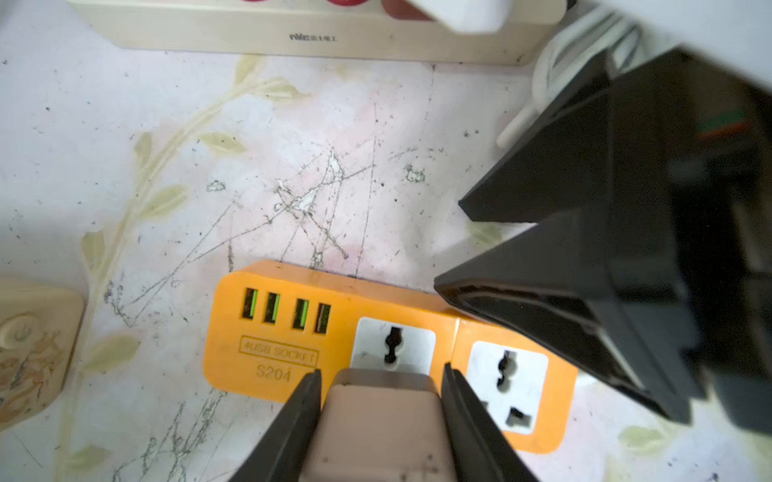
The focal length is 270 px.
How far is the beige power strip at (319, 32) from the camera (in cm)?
14.2
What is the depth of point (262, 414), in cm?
14.3
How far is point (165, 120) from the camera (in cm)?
15.3
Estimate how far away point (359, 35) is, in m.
0.143
